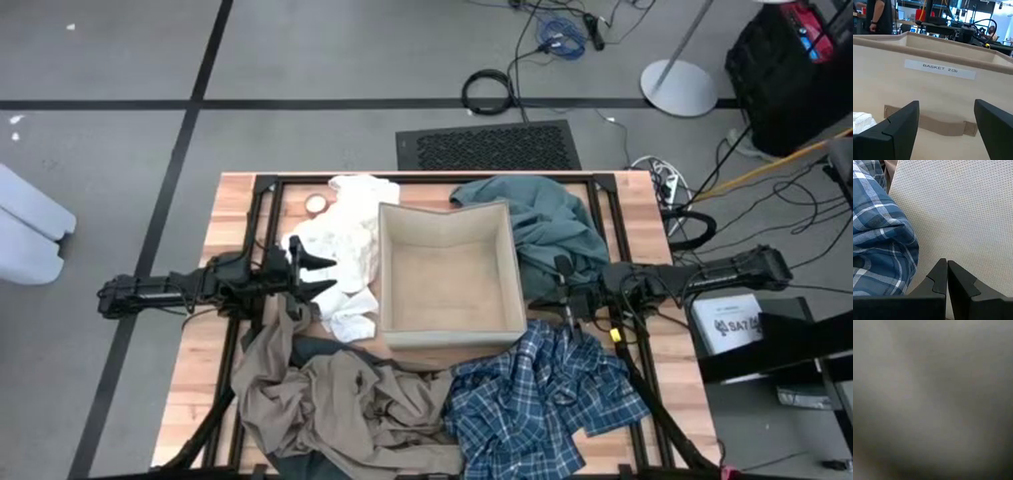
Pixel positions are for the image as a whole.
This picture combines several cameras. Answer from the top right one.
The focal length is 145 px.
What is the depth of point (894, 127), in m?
0.06
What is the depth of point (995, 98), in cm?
20.4
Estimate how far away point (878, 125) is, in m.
0.07
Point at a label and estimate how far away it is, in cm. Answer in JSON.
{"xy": [939, 69], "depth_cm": 19.8}
